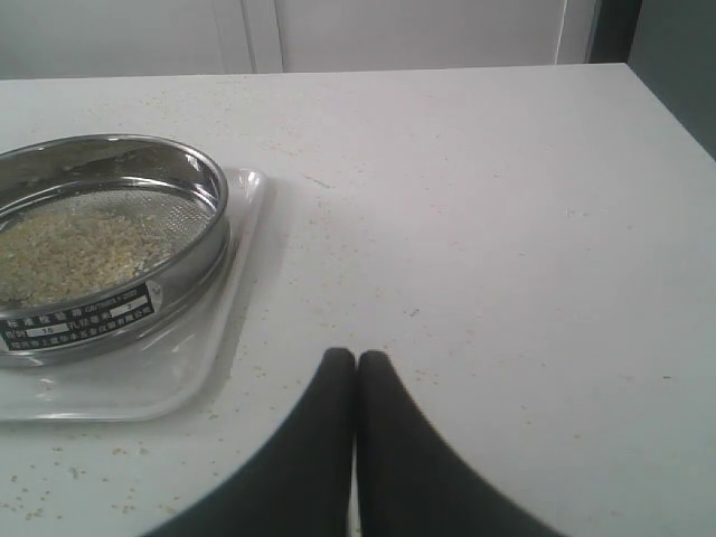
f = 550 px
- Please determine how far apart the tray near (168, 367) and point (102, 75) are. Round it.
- Looks like 73 cm.
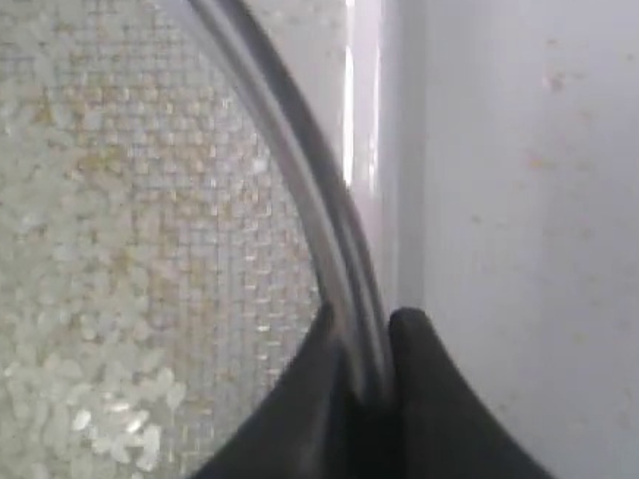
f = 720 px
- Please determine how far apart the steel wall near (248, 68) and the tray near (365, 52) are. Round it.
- Looks like 13 cm.
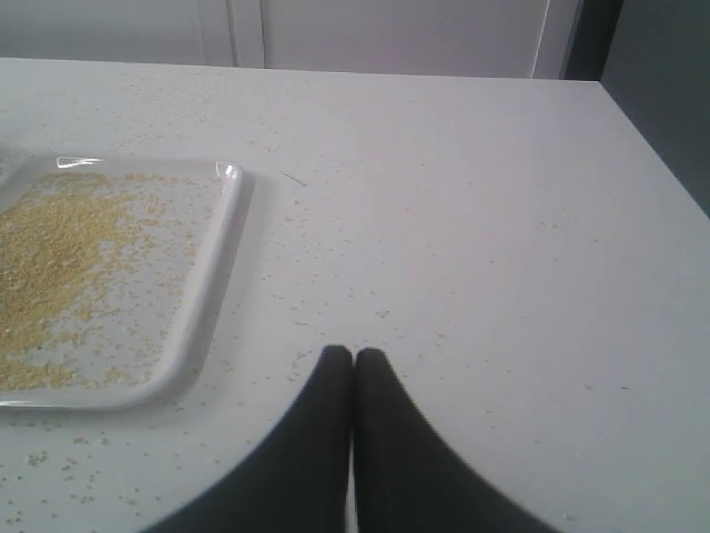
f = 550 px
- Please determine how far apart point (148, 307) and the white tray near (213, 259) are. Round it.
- Looks like 6 cm.
